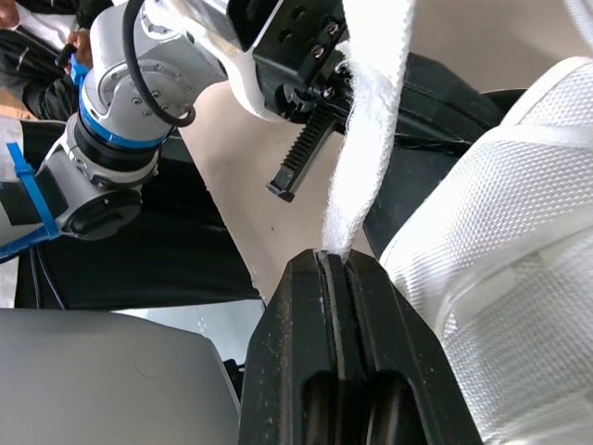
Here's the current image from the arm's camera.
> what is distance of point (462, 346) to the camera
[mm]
~90 millimetres.
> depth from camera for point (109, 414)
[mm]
~201 millimetres.
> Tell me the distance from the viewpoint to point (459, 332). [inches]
~3.6 inches.
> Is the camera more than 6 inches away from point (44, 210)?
Yes.
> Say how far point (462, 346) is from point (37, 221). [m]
~0.296 metres.
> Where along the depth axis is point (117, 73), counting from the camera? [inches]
~7.8 inches.
